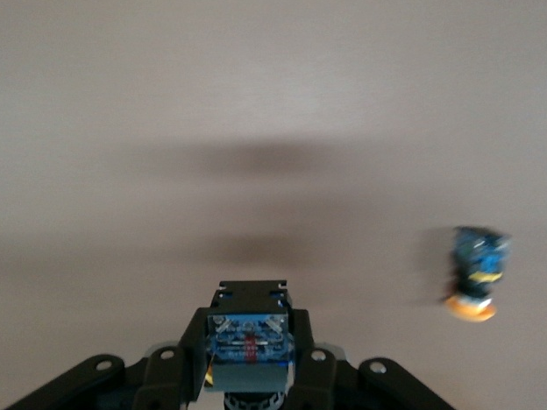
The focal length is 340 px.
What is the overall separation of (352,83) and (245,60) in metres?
0.094

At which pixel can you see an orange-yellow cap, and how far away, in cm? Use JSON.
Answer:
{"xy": [470, 309], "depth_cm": 30.8}

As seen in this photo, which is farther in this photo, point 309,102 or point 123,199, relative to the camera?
point 123,199

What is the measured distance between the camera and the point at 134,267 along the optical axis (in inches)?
13.03

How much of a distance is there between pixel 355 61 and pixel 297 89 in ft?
0.176

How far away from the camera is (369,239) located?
1.053ft

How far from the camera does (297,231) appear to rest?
0.320 metres

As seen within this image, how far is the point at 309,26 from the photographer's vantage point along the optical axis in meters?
0.280

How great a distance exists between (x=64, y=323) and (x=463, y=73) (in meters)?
0.448

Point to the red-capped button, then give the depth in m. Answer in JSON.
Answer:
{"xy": [248, 341], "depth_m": 0.137}

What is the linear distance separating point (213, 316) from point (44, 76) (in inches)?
11.00

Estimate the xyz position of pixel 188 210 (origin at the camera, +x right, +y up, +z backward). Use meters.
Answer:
(-0.080, -0.005, -0.317)

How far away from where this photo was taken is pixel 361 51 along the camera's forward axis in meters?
0.283

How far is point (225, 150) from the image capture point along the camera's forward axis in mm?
304

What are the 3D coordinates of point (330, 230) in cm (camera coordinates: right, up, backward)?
(5.3, -2.4, -32.0)

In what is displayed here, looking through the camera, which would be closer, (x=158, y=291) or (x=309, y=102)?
(x=309, y=102)

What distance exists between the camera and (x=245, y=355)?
0.138m

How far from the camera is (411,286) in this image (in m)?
0.332

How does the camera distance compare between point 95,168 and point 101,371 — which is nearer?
point 101,371
